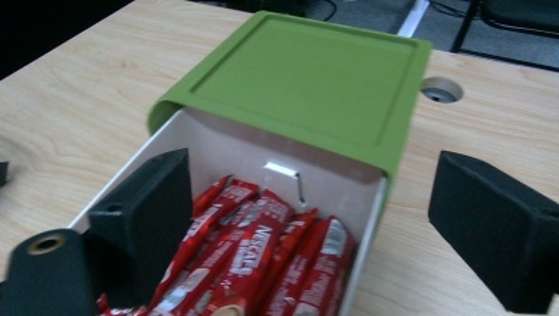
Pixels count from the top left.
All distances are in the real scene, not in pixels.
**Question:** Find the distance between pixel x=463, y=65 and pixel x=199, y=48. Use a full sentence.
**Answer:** The segment joining pixel x=463, y=65 and pixel x=199, y=48 has a length of 365 millimeters.

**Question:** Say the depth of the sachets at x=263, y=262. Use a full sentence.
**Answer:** The camera is separated from the sachets at x=263, y=262 by 178 millimeters.

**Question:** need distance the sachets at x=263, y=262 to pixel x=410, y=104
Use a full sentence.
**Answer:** Pixel x=410, y=104 lies at a distance from the sachets at x=263, y=262 of about 121 millimeters.

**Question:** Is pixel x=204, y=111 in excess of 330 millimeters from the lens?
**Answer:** No.

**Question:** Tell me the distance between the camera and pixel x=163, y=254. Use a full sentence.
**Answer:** The camera is separated from pixel x=163, y=254 by 77 millimeters.

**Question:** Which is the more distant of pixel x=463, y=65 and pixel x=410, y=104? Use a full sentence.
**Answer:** Of the pair pixel x=463, y=65 and pixel x=410, y=104, the one farther out is pixel x=463, y=65.

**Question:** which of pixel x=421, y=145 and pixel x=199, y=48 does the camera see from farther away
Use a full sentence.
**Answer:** Looking at pixel x=421, y=145 and pixel x=199, y=48, the one further back is pixel x=199, y=48.

